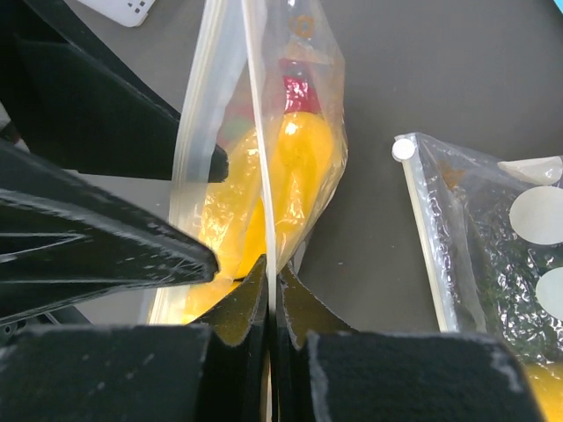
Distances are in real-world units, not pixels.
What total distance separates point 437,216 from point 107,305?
328 mm

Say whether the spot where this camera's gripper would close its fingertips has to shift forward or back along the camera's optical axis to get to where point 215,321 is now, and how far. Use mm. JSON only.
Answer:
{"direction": "back", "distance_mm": 70}

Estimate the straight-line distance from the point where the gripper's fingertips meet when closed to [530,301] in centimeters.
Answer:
14.4

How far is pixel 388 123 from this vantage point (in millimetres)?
304

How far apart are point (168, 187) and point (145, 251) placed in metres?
0.281

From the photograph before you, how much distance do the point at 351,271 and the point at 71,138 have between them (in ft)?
0.747

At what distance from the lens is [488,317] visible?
213 mm

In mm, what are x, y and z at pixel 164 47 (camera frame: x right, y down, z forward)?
(-135, -191, 392)

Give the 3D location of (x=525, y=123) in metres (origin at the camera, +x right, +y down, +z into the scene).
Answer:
(0.195, -0.072, 0.271)

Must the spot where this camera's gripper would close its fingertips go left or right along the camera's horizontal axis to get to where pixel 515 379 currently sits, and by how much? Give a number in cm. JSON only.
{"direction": "right", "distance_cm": 2.5}

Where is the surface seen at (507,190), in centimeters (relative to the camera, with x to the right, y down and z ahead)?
(12.3, -1.3, 18.6)

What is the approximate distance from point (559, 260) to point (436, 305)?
0.095 meters

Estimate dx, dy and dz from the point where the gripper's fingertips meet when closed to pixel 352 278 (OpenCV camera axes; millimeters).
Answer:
(64, 34, 142)

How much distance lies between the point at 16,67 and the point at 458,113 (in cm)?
29.6

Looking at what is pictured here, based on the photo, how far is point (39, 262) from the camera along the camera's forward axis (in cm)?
9.3

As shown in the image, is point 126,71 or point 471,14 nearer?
point 126,71

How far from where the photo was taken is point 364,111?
1.022ft

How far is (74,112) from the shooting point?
0.121 metres

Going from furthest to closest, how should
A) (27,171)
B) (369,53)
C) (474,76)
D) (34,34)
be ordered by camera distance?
(369,53)
(474,76)
(34,34)
(27,171)

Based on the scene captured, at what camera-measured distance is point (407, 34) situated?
312 millimetres

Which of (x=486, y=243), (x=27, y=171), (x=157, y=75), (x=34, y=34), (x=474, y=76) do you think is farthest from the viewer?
(x=157, y=75)

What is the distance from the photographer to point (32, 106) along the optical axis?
0.395ft

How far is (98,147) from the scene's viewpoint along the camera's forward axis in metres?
0.131

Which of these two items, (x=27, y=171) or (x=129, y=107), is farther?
(x=129, y=107)

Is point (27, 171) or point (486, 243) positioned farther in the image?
point (486, 243)

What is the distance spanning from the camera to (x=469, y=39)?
0.295 meters

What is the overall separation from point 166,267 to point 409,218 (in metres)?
0.233
